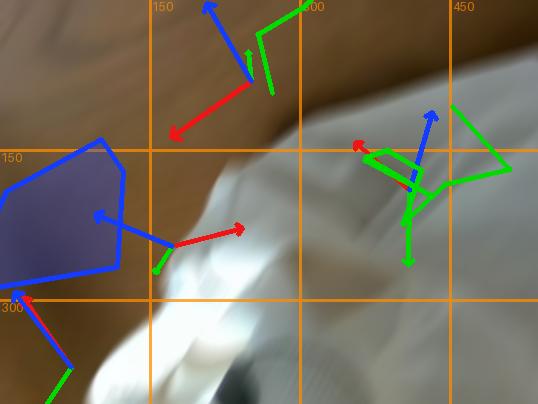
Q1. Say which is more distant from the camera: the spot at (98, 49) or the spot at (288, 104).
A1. The spot at (98, 49)

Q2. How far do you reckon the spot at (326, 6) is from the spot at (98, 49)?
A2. 0.150 m

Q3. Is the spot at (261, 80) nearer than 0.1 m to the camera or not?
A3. Nope

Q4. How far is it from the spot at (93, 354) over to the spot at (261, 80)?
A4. 0.202 m

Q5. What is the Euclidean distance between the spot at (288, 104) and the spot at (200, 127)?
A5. 0.051 m

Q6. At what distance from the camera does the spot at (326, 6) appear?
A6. 0.192 m

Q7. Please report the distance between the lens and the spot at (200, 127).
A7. 0.235 m

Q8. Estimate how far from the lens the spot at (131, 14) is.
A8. 0.262 m

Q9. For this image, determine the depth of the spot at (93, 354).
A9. 0.301 m

